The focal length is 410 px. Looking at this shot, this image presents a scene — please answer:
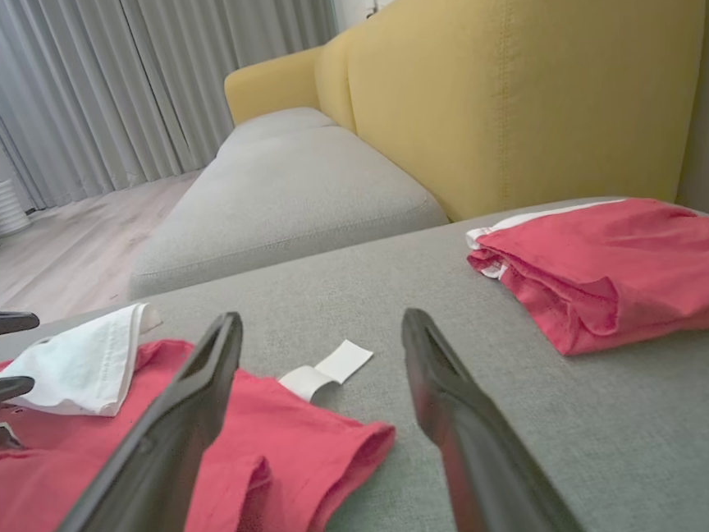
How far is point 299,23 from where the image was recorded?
321.8 cm

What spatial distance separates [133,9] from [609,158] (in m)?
3.600

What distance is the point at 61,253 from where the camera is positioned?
201.9 cm

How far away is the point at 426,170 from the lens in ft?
2.723

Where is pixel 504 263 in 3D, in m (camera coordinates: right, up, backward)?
(0.108, 0.001, -0.305)

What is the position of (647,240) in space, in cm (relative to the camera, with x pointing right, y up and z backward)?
(19.6, 1.6, -28.6)

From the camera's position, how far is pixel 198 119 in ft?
11.006

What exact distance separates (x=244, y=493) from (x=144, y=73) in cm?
377.8

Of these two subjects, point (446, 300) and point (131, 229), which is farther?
point (131, 229)

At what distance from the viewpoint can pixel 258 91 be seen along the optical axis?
2686 millimetres

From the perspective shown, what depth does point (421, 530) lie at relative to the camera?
0.168m

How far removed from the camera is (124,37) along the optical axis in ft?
9.942

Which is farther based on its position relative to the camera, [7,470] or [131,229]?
[131,229]

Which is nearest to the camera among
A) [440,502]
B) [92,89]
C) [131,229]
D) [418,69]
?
[440,502]

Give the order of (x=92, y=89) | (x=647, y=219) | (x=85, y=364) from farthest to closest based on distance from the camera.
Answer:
(x=92, y=89) → (x=647, y=219) → (x=85, y=364)

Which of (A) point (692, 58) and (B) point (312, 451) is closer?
(B) point (312, 451)

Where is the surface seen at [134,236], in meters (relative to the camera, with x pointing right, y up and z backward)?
(-1.149, 0.159, -2.028)

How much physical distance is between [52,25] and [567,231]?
4.010m

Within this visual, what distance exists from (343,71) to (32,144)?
10.278ft

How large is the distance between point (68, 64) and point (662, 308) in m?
4.031

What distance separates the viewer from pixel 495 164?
600mm

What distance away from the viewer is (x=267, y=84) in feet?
8.708

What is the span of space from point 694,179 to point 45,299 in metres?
1.945
